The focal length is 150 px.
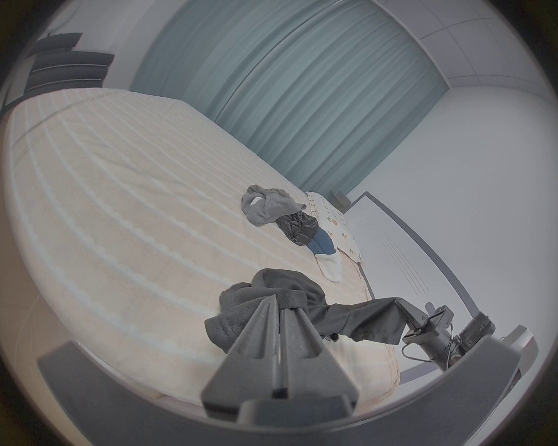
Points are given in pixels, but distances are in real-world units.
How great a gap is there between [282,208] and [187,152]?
0.450m

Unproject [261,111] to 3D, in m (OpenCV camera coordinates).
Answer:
(-0.168, -1.127, 1.303)

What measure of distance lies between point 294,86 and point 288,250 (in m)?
1.569

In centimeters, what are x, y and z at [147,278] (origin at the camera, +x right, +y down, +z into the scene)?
(-21.4, 9.1, 18.9)

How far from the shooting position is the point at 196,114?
98.2 centimetres

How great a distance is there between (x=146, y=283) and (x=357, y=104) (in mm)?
1955

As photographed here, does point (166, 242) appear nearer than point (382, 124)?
Yes

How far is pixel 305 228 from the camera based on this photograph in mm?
620

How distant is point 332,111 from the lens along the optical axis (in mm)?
1256

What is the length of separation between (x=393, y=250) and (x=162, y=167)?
3.985ft

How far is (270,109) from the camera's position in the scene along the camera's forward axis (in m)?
1.292

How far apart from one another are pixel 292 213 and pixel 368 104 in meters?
1.592

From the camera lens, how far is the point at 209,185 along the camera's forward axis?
1.567 feet

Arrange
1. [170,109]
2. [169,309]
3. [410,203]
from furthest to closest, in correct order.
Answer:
1. [410,203]
2. [170,109]
3. [169,309]

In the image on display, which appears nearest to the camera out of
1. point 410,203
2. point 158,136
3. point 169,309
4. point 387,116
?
point 169,309

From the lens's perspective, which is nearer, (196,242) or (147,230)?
(147,230)

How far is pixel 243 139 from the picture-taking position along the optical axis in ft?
4.776

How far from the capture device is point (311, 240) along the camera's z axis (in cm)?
65.8

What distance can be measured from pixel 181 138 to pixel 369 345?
118.6 centimetres

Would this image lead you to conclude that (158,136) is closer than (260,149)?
Yes

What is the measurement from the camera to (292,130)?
138.9 centimetres

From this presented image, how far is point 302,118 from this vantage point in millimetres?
1322

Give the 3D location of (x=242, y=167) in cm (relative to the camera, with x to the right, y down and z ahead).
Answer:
(-20.2, -31.4, 80.7)
